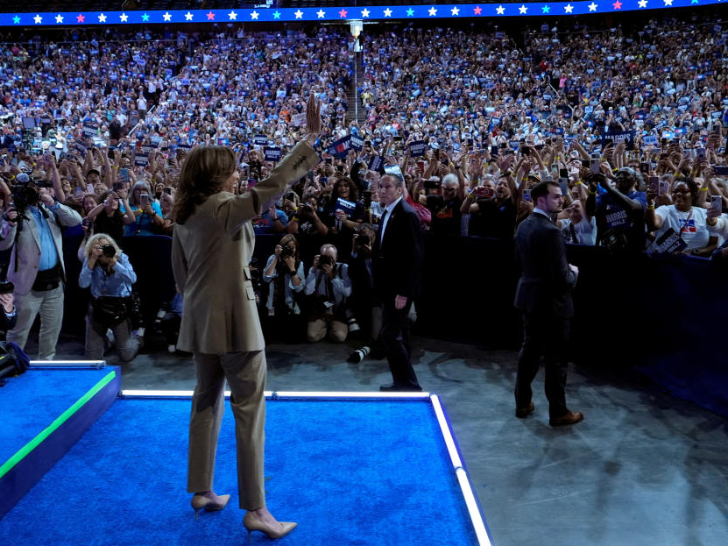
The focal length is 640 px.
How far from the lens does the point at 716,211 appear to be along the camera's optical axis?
6182mm

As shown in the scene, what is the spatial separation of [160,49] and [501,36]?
1520 cm

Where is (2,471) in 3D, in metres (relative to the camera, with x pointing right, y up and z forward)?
(-1.86, -1.02, 3.29)

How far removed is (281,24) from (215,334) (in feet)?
99.1

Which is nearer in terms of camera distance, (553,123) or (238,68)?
(553,123)

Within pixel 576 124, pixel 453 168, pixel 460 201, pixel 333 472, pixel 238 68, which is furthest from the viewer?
pixel 238 68

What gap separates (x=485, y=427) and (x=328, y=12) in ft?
83.0

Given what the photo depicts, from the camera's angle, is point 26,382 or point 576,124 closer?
point 26,382

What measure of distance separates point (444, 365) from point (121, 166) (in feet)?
27.6

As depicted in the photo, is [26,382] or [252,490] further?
[26,382]

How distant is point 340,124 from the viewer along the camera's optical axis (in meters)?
22.5

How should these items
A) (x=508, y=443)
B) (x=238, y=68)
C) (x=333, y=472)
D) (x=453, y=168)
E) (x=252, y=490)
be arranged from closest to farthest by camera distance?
1. (x=252, y=490)
2. (x=333, y=472)
3. (x=508, y=443)
4. (x=453, y=168)
5. (x=238, y=68)

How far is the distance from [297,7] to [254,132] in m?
9.76

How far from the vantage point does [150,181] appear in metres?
10.4

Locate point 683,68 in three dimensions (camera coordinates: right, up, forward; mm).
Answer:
(10981, 7010, 21945)

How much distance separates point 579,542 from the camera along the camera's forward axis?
3597 mm

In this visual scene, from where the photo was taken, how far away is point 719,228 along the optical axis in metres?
6.34

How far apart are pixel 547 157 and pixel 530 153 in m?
1.53

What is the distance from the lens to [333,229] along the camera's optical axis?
7.96 m

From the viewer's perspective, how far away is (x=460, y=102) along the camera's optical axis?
23112 millimetres

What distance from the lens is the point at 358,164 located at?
8.66 meters

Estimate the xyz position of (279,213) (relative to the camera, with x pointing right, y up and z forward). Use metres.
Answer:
(-1.06, 0.75, 8.04)

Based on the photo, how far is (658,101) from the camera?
69.0 feet
